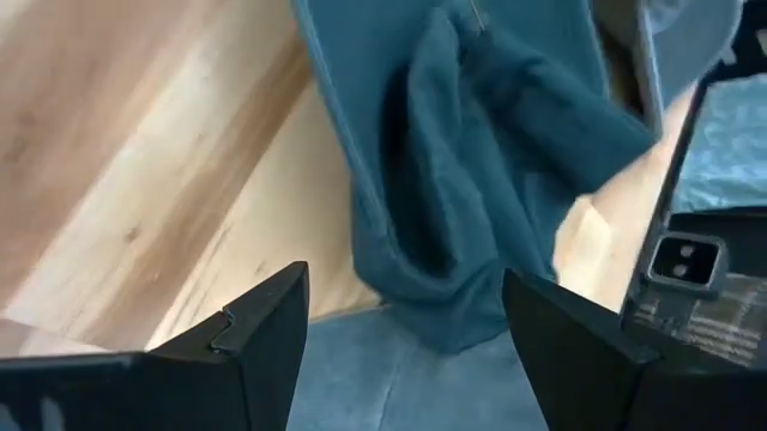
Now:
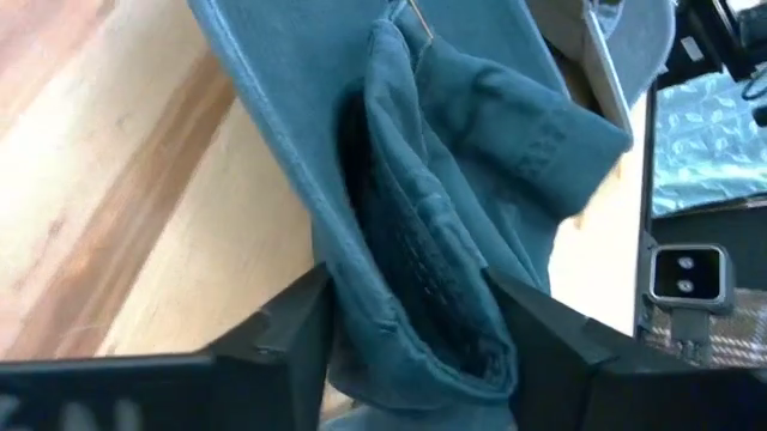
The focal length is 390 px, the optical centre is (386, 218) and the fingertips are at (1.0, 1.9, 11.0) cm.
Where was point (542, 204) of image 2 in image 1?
[562, 178]
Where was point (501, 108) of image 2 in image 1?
[538, 94]
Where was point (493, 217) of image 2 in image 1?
[515, 182]
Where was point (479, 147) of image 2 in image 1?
[516, 124]
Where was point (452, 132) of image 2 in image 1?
[496, 109]
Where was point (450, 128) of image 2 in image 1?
[494, 106]
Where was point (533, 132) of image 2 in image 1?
[562, 119]
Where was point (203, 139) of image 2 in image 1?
[289, 104]
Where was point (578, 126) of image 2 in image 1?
[602, 119]
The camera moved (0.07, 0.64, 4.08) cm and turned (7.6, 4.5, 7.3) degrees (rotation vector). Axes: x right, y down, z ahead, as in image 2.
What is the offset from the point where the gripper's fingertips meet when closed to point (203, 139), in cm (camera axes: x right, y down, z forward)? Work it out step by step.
Match in image 1: (289, 104)
Lens distortion: small
Without the rotation = (289, 104) rotated by (-7.6, -4.5, -7.3) degrees = (248, 171)
Shift in x = 248 - 203 = 45 px
Pixels from centre = 248 - 386 = -138 px
Depth = (focal length · move right - pixels from centre · move ahead) / shift = (390 · 0.07 - (-138) · 4.08) / 45 = (27.3 - (-563.04)) / 45 = 590.34 / 45 = 13.1 cm
Right of the camera = (x - centre x) · depth / focal length = (203 - 386) · 13.1 / 390 = -6.1 cm
Down from the camera = (y - centre y) · depth / focal length = (139 - 218) · 13.1 / 390 = -2.7 cm
Offset = (right, down, depth) - fingertips = (-6.1, -2.7, 13.1) - (1.0, 1.9, 11.0) = (-7.1, -4.6, 2.1) cm
Between the fingers? no
